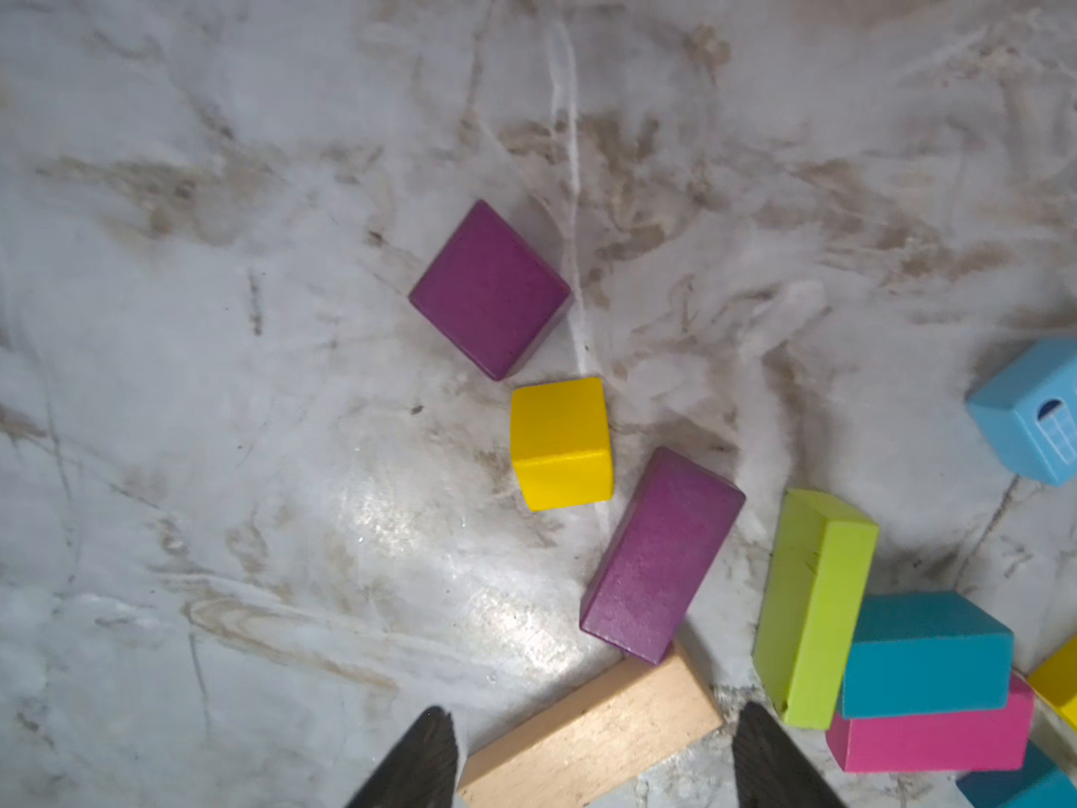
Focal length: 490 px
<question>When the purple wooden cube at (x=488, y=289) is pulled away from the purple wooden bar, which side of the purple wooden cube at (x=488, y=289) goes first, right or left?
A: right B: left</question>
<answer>B</answer>
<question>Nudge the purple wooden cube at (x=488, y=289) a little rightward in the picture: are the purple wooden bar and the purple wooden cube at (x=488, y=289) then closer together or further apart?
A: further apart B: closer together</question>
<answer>B</answer>
